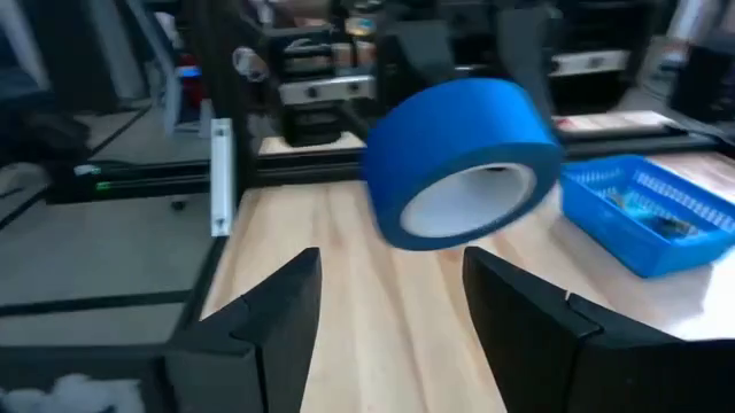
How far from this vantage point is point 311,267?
0.091 metres

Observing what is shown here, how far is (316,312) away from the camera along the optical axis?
0.097 m

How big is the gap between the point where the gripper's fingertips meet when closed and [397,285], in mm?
255

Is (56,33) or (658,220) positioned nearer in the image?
(658,220)

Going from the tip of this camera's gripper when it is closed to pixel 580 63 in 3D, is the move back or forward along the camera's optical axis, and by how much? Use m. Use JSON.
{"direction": "forward", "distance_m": 0.082}

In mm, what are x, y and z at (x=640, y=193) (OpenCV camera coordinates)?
(323, -15, 431)

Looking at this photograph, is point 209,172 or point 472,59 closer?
point 472,59

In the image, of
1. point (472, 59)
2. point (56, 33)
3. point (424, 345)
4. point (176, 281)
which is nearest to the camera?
point (472, 59)

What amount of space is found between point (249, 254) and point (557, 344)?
375 millimetres

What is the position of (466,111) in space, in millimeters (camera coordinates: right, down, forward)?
(27, -25, 100)

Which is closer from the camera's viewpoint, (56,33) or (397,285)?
(397,285)

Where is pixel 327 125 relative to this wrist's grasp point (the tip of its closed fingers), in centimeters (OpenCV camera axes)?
(-3.0, -6.1, 8.7)

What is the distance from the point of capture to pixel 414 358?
11.39 inches

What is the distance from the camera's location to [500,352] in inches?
3.42

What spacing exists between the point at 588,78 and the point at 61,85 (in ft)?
13.089

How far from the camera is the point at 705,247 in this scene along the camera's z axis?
333mm

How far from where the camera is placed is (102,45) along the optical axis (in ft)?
9.650

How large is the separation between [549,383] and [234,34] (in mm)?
461

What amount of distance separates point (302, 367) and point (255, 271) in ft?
1.025

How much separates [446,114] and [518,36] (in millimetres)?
86

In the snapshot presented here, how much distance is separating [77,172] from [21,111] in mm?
94

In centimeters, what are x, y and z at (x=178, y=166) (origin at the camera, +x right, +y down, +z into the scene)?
(-27.6, -5.8, 55.2)

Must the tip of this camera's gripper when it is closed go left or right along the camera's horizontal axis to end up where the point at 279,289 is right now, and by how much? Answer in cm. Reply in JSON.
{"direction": "left", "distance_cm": 2.8}

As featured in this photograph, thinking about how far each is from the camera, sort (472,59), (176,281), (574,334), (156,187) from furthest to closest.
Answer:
1. (156,187)
2. (176,281)
3. (472,59)
4. (574,334)

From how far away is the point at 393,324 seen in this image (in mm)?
318

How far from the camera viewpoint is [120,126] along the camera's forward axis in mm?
2990

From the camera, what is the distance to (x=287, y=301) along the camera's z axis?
2.88 inches
